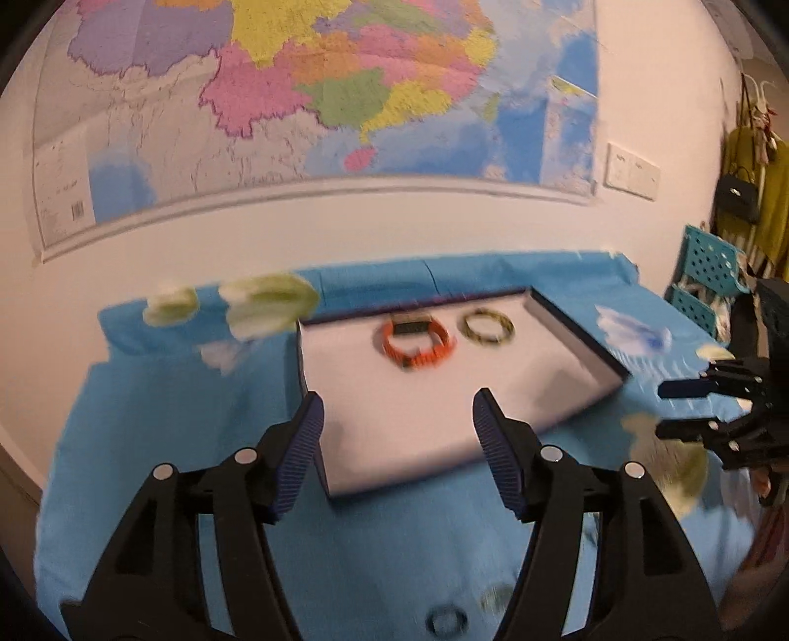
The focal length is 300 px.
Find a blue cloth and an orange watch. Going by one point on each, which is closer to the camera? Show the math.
Blue cloth: pixel (365, 566), depth: about 13.4 cm
Orange watch: pixel (423, 323), depth: about 31.6 cm
Comparison: 13.4 < 31.6
Answer: blue cloth
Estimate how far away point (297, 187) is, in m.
0.309
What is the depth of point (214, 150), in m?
0.252
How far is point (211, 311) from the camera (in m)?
0.321
